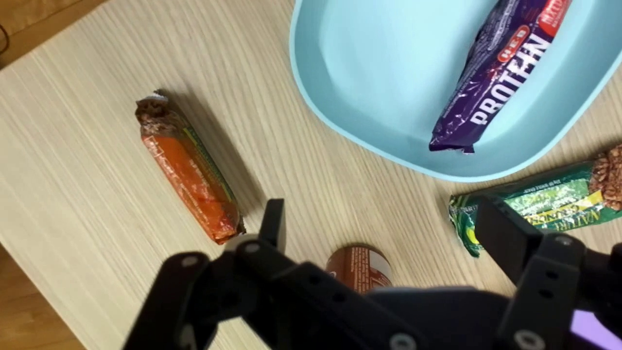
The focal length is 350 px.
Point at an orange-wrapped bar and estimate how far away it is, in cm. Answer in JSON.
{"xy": [189, 180], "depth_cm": 25.5}
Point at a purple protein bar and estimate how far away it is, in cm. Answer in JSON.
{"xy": [500, 83], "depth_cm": 20.7}
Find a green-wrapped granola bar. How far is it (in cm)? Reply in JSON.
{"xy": [549, 203], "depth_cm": 24.4}
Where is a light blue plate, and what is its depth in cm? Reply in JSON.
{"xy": [379, 73], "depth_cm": 24.9}
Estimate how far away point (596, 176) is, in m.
0.236
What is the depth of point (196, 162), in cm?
25.6
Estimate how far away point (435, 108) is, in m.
0.252
